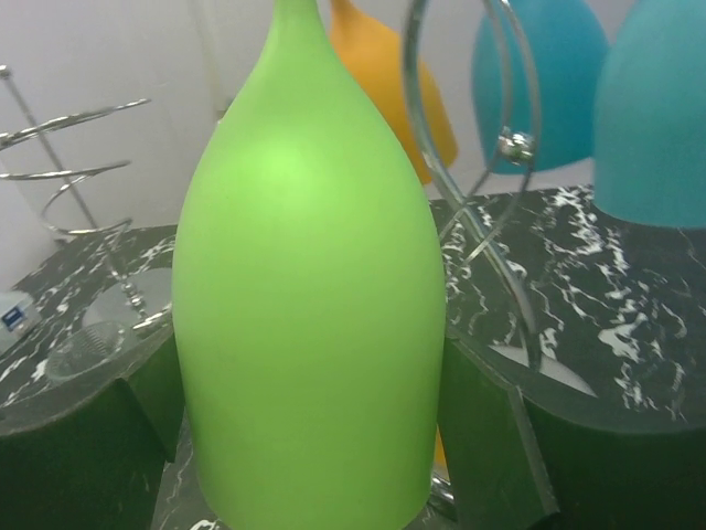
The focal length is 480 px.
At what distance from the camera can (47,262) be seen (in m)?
0.82

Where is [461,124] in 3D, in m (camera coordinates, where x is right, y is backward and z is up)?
(0.139, -0.630, 0.181)

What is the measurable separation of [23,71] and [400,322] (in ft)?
2.94

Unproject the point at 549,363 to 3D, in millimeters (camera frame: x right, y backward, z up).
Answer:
(149, -374, -75)

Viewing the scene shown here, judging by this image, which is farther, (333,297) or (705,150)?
(705,150)

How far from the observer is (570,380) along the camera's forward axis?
1.162 ft

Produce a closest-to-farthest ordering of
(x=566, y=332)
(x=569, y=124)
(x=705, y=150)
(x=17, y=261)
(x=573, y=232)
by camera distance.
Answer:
1. (x=705, y=150)
2. (x=569, y=124)
3. (x=566, y=332)
4. (x=573, y=232)
5. (x=17, y=261)

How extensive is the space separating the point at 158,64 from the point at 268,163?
0.69m

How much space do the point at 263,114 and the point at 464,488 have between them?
98mm

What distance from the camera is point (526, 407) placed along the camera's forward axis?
8.3 centimetres

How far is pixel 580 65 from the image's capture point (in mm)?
262

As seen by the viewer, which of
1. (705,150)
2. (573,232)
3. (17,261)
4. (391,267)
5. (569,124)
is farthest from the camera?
(17,261)

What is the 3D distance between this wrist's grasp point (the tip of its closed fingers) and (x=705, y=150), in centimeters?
16.6

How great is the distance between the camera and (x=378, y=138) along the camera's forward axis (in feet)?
0.36

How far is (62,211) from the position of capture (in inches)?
35.37

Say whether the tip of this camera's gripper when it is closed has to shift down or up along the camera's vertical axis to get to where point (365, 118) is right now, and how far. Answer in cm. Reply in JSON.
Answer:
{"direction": "up", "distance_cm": 5.2}

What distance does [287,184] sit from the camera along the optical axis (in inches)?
3.77

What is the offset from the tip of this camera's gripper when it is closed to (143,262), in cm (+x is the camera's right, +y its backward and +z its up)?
(-31.0, -58.0, 2.4)

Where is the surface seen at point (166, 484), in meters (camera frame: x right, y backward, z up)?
(-0.151, -0.372, -0.177)

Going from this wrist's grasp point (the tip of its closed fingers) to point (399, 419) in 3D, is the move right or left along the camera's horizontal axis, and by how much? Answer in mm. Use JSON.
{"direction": "right", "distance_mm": 29}

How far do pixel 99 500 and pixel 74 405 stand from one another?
0.058 ft

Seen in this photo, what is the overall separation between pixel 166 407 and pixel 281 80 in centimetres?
8.4

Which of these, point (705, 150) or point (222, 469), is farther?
point (705, 150)

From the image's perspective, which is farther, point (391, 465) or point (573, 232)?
point (573, 232)

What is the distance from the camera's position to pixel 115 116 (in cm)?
74.2

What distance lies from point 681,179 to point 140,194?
0.81m

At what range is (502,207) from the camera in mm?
630
